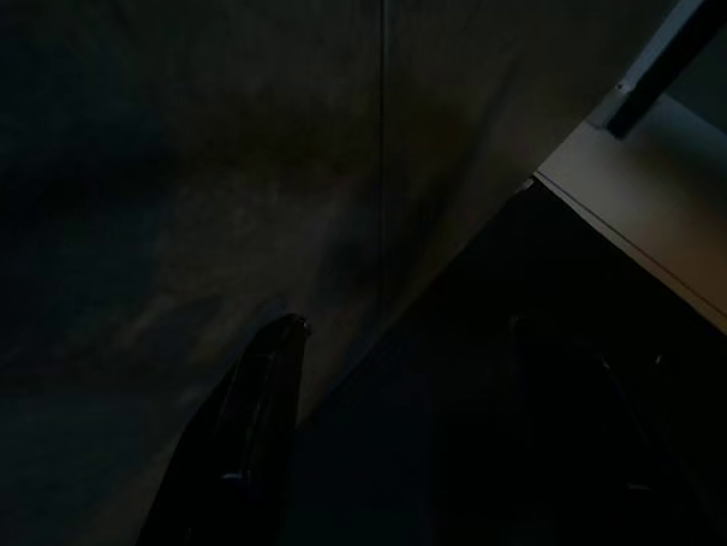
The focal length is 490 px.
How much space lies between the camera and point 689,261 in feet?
2.611

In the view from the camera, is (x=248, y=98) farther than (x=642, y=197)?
No

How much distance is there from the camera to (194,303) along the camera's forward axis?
0.159 meters

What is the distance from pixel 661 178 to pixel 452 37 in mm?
816

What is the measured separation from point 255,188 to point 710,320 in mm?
860

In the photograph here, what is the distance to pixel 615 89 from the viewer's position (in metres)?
0.783

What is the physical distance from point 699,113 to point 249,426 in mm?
1065

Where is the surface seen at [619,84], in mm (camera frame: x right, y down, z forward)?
(413, -304, 775)

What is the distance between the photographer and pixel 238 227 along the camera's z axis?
15.2 cm

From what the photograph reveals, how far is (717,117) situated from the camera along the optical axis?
0.867m

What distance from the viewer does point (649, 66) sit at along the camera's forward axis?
2.391ft

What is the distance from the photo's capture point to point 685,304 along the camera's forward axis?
30.46 inches

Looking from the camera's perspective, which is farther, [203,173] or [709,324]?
[709,324]

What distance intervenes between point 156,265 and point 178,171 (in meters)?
0.030

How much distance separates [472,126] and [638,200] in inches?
26.50

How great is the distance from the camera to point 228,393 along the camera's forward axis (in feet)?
0.263

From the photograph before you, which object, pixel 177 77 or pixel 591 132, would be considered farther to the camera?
pixel 591 132

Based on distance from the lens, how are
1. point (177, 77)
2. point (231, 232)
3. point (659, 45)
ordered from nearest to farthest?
point (177, 77) → point (231, 232) → point (659, 45)

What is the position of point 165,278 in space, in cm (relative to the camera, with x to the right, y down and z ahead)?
(-5.6, 0.1, 13.8)

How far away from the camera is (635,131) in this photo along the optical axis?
2.839ft

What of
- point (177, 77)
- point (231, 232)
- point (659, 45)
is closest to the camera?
point (177, 77)

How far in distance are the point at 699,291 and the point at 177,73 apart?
0.904 metres

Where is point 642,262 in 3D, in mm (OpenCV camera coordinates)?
(463, -17, 797)
